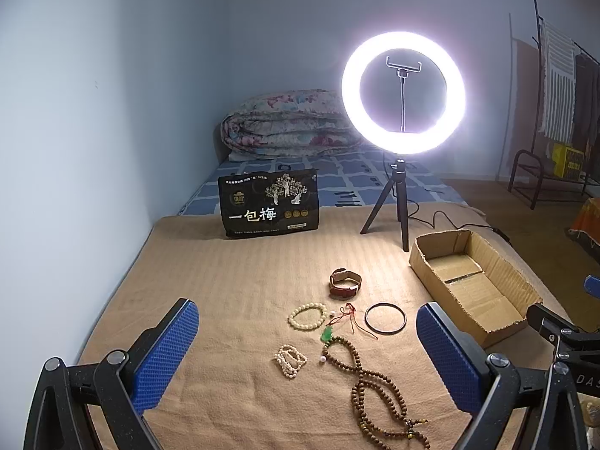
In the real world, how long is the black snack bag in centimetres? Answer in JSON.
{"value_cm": 23.6}
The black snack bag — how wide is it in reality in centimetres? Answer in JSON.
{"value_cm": 15.2}
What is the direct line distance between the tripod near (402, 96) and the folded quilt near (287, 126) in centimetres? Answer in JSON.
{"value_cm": 82.5}
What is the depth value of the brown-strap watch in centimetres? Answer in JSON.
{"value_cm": 48.4}
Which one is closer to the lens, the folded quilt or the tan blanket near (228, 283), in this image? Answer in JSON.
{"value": "tan blanket"}
